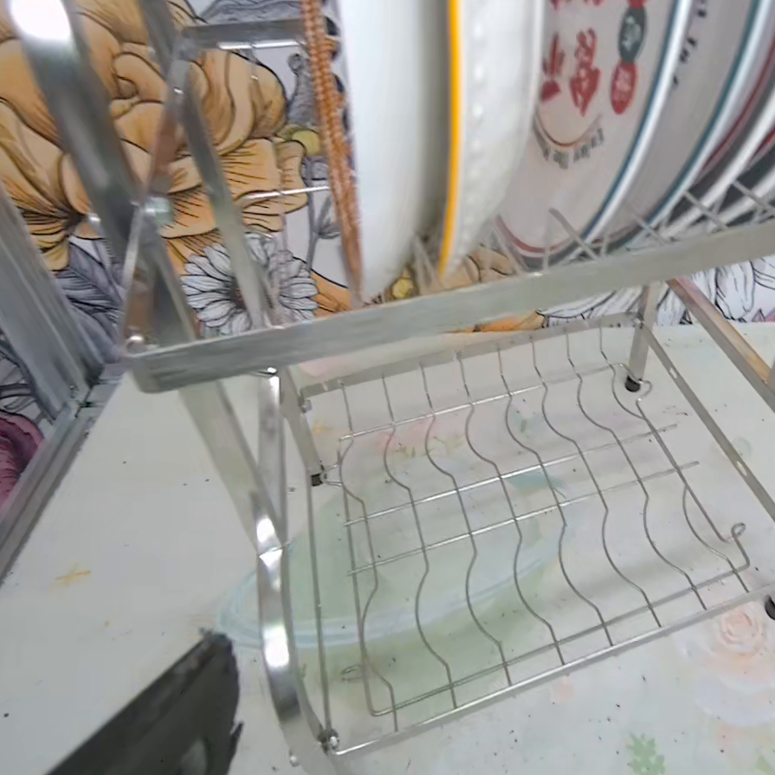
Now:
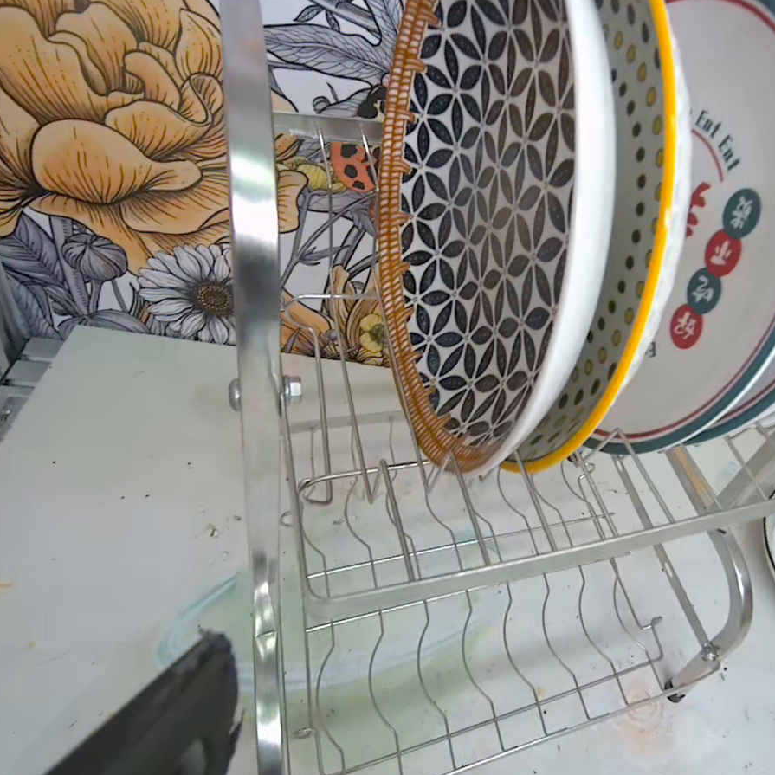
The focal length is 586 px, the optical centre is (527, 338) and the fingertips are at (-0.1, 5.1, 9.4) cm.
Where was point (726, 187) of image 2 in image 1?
out of view
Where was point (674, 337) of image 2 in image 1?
[614, 103]
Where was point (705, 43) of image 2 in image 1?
out of view
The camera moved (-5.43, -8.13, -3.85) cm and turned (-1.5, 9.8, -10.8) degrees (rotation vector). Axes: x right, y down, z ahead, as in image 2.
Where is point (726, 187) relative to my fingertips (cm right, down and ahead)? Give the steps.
Match in image 1: out of view, so can't triangulate
Depth by eye: about 23.8 cm
Right of the camera: about 8.1 cm
Down from the camera: about -5.7 cm
Offset = (right, down, depth) - fingertips = (8.1, -5.7, 23.8) - (-0.1, 5.1, 9.4) = (8.2, -10.8, 14.4) cm
Between the fingers? no
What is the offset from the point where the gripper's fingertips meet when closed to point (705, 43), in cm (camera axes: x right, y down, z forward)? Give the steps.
Match in image 1: out of view, so can't triangulate
Depth by eye: about 23.8 cm
Right of the camera: about 7.2 cm
Down from the camera: about -11.2 cm
Offset = (right, down, depth) - fingertips = (7.2, -11.2, 23.8) - (-0.1, 5.1, 9.4) = (7.3, -16.3, 14.4) cm
Between the fingers? no
